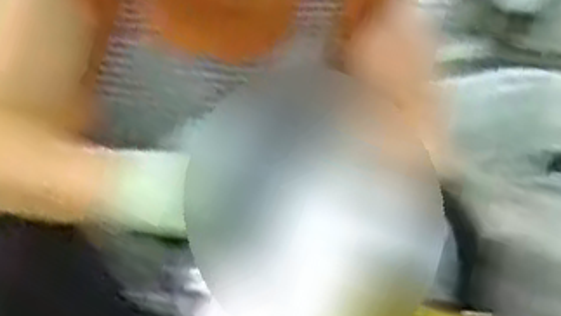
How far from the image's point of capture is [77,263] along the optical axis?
1088 millimetres

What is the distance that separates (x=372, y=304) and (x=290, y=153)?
0.119m

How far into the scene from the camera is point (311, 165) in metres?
0.816

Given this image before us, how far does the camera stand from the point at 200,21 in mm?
1094

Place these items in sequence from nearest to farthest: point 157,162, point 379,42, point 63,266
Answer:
point 157,162
point 63,266
point 379,42

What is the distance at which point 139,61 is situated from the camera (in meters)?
1.079

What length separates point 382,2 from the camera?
117.4 cm

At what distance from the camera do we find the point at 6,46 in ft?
3.437

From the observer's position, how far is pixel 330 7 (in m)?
1.157

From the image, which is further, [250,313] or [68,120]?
[68,120]

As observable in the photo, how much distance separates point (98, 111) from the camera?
1076mm

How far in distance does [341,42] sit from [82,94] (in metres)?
0.261

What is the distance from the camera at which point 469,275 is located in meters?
1.350

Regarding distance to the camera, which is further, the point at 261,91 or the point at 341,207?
the point at 261,91

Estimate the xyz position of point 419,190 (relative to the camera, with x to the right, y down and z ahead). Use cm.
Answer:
(9.2, 2.1, 79.0)

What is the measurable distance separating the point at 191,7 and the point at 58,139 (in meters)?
0.171

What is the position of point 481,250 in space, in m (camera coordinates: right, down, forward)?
(0.226, 0.104, 1.340)

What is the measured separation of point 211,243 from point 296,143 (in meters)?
0.099

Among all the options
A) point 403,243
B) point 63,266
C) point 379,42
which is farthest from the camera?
point 379,42

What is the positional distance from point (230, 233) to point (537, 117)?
112.5cm

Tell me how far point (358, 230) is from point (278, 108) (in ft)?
1.207

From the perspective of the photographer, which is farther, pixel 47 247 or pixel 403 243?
pixel 47 247

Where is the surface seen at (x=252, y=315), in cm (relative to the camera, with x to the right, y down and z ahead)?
(-1.9, 11.0, 82.5)
